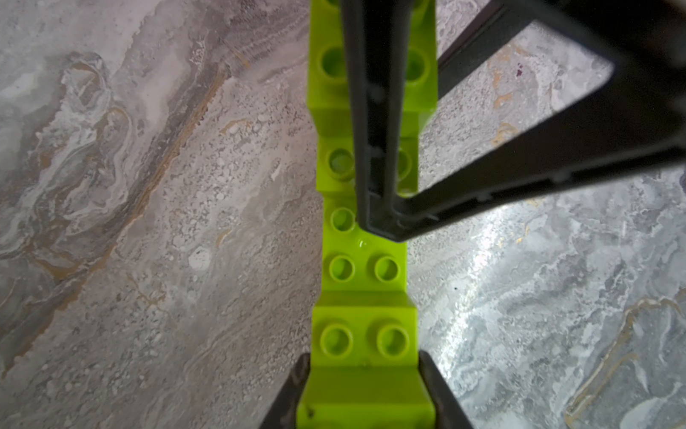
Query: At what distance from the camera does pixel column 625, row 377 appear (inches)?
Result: 5.6
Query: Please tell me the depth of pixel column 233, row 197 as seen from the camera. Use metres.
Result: 0.146
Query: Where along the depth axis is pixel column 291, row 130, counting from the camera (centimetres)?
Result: 14.7
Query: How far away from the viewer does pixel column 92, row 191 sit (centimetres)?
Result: 14.6
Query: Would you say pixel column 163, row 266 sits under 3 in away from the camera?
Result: No
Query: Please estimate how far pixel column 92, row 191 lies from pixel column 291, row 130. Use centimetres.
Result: 9.7
